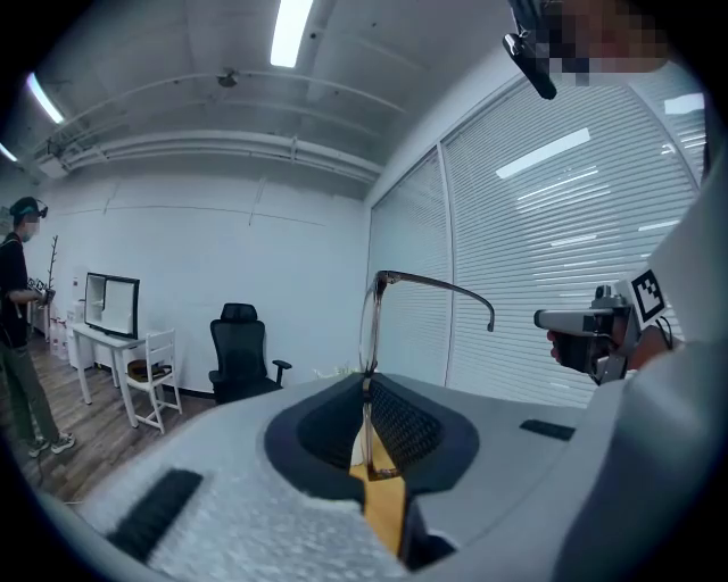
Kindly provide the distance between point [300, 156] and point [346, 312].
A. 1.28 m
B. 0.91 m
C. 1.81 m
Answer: C.
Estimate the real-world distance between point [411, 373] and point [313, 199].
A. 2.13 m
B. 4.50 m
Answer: A.
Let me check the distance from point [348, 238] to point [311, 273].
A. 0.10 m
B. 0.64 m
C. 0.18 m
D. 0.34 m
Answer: B.
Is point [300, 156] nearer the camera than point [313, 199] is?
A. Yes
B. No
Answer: A.
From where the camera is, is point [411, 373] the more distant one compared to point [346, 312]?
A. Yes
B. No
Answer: B.
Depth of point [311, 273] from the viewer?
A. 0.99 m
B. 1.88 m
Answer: B.
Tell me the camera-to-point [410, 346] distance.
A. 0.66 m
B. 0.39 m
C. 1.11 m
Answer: C.
